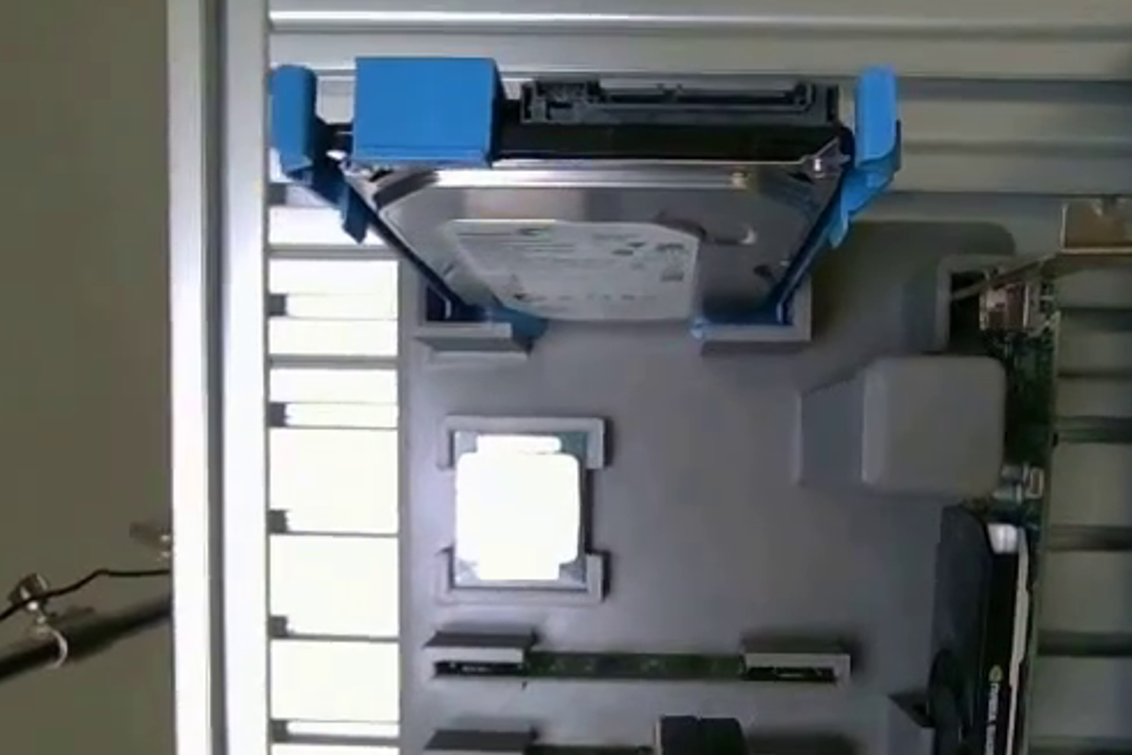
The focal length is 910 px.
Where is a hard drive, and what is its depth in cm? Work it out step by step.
Pixel: (590, 204)
Endpoints: (324, 196), (857, 209)
Size in the image = sqrt((857 - 324)^2 + (209 - 196)^2) = 533 px
Real size ≈ 11.2 cm
Distance from the camera = focal length * real size / size in the image = 910 * 11.2 / 533 = 19.1 cm
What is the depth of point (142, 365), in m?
1.187
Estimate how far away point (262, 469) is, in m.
0.336
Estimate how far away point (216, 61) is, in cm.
32.7
